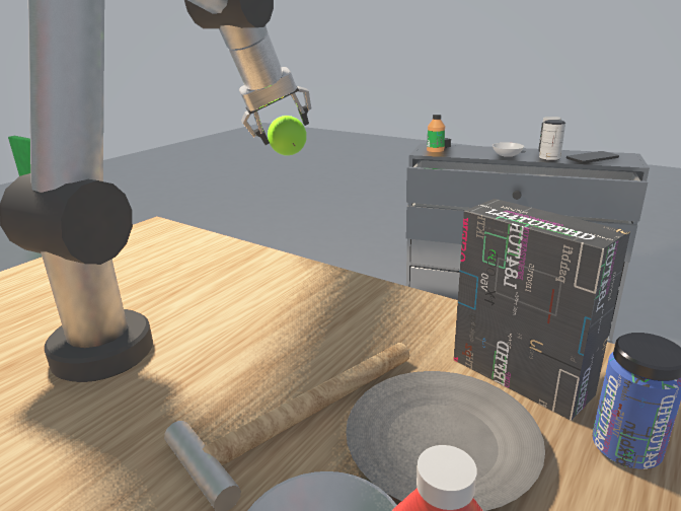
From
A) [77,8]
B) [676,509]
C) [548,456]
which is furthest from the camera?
[77,8]

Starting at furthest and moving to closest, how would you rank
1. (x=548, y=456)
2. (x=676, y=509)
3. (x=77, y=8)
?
(x=77, y=8), (x=548, y=456), (x=676, y=509)

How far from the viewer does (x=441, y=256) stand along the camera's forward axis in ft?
6.27

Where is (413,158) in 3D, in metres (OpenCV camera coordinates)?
(0.256, -0.336, 1.814)

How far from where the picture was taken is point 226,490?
46.1 centimetres

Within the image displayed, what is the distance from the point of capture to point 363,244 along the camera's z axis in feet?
9.41

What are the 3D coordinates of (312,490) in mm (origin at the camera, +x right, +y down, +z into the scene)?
(-25, 210, 469)

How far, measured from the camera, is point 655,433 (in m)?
0.47

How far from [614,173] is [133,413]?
1634 millimetres

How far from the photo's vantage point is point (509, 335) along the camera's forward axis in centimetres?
58.5

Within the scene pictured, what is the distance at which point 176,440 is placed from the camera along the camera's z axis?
1.702ft

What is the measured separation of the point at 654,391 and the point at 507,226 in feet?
0.66

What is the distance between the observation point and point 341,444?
0.54 metres

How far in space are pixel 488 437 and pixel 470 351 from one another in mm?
123

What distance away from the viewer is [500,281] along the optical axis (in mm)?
573

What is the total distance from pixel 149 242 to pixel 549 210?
118.4cm

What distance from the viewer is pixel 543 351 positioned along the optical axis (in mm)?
557

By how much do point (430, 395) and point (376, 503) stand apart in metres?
0.17

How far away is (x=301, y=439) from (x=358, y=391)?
96mm

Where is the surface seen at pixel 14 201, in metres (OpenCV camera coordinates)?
(-0.366, -0.061, 0.592)

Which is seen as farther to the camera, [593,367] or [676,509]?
[593,367]

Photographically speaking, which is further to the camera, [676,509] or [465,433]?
[465,433]
